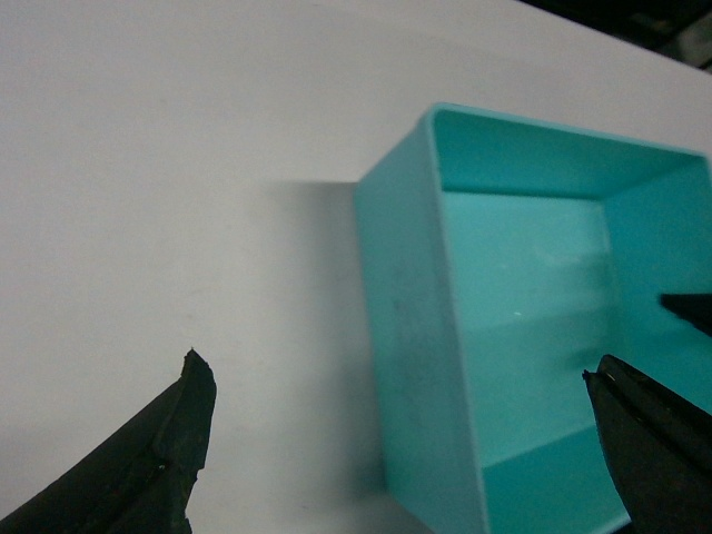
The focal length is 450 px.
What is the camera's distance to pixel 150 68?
0.256 meters

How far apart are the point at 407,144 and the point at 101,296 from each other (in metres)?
0.175

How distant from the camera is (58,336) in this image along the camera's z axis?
0.706ft

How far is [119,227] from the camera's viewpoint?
0.235 m

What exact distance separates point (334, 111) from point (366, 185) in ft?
0.215

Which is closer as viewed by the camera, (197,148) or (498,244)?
(197,148)

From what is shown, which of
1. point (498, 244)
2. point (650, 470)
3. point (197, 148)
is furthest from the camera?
point (498, 244)

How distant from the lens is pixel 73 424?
0.213 metres

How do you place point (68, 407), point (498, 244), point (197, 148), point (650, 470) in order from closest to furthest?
point (650, 470)
point (68, 407)
point (197, 148)
point (498, 244)

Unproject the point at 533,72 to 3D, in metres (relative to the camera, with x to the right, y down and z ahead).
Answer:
(0.162, -0.199, 0.434)

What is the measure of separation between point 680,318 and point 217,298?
397 millimetres

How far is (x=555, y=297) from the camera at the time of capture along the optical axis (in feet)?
1.310

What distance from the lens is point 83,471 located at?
67 mm

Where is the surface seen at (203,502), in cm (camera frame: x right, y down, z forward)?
(-8.5, 11.7, 23.2)

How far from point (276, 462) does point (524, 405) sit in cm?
20.3

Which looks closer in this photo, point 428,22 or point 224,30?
point 224,30

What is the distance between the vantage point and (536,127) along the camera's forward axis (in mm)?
262

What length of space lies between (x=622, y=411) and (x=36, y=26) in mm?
307

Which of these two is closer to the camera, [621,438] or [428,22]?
[621,438]

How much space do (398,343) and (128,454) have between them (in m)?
0.199

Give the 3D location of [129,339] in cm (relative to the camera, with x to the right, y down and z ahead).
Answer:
(-12.1, 3.2, 22.9)

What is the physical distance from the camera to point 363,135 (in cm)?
32.0

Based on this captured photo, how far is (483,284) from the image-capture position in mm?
356
